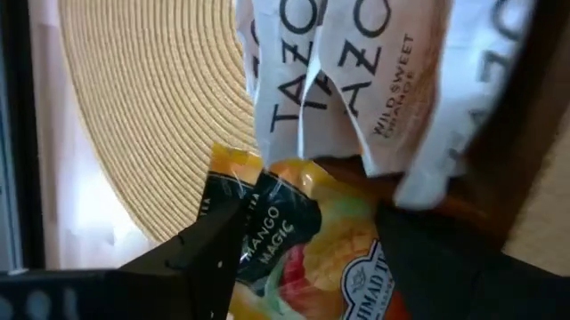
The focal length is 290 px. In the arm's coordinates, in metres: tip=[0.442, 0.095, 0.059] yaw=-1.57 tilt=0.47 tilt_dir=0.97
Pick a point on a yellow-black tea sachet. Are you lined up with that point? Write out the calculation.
Yellow-black tea sachet: at (294, 244)
Where the gripper would land: (314, 213)
Error right in the picture ≈ -0.006 m
Error up in the picture ≈ -0.012 m
Picture right, in the arm's axes = (cos(yaw), sin(yaw)) = (cos(-1.57), sin(-1.57)) = (0.001, -1.000)
Picture up, in the arm's axes = (-sin(yaw), cos(yaw)) = (1.000, 0.001)
Move = error right × picture right + error up × picture up = -0.006 × (0.001, -1.000) + (-0.012) × (1.000, 0.001) = (-0.012, 0.006) m
New position = tip + move = (0.442, 0.095) + (-0.012, 0.006) = (0.430, 0.101) m
Length of the move = √((-0.012)² + 0.006²) = 0.013 m
Lined up (within 0.02 m)? 0.013 < 0.02, so yes
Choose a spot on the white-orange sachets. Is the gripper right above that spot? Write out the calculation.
White-orange sachets: at (374, 80)
Where the gripper would land: (314, 213)
Error right in the picture ≈ 0.025 m
Error up in the picture ≈ 0.042 m
Picture right, in the arm's axes = (cos(yaw), sin(yaw)) = (cos(-1.57), sin(-1.57)) = (0.001, -1.000)
Picture up, in the arm's axes = (-sin(yaw), cos(yaw)) = (1.000, 0.001)
Move = error right × picture right + error up × picture up = 0.025 × (0.001, -1.000) + 0.042 × (1.000, 0.001) = (0.042, -0.025) m
New position = tip + move = (0.442, 0.095) + (0.042, -0.025) = (0.484, 0.070) m
Length of the move = √(0.042² + (-0.025)²) = 0.049 m
Lined up (within 0.02 m)? 0.049 ≥ 0.02, so no
